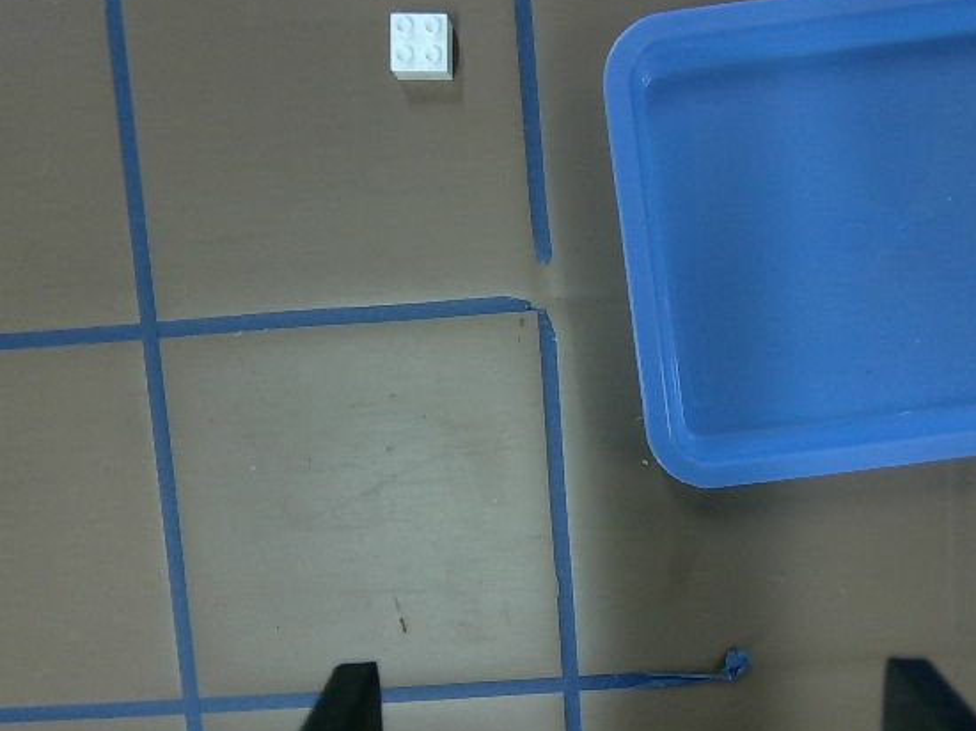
### Tell me if the white block is wider than 6 cm. Yes or no?
no

### Depth to the white block, please. (Unit: cm) A rough figure will do. Number only.
47

### So how far away from us is the blue tray in this picture? (Unit: cm) A rough figure will do. Number only.
49

